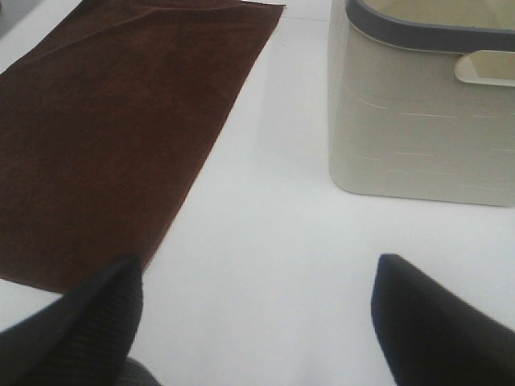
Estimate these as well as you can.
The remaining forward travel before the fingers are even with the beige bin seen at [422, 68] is 0.20 m.
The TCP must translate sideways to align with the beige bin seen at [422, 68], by 0.12 m right.
